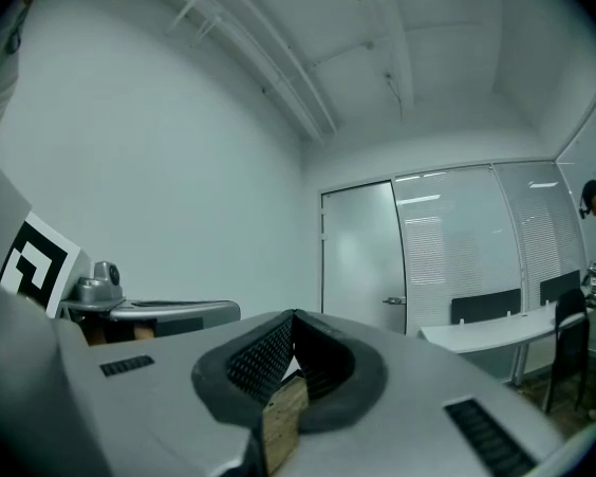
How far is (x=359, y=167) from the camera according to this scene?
6.109ft

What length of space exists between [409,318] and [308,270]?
121.3 cm

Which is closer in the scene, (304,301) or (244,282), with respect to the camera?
(244,282)

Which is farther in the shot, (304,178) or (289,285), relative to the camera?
(304,178)

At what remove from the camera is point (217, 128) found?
41.35 inches

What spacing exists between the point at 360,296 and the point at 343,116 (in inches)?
100.21

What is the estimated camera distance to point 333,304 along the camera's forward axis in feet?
5.628

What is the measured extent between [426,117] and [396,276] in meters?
2.126

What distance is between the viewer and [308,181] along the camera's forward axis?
7.299 ft

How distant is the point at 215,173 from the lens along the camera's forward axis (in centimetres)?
104.6

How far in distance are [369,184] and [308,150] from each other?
120.2 centimetres

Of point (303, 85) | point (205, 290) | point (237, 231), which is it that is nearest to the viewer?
point (205, 290)

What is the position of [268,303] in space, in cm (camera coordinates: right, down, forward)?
(-26.6, 59.6, 140.8)

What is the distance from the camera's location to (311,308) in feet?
5.877

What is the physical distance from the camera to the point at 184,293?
2.614 ft

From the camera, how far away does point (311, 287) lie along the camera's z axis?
185.7 centimetres

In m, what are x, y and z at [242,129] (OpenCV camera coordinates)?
(-0.533, -1.042, 1.293)

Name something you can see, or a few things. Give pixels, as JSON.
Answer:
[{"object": "glass door", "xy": [361, 261]}]
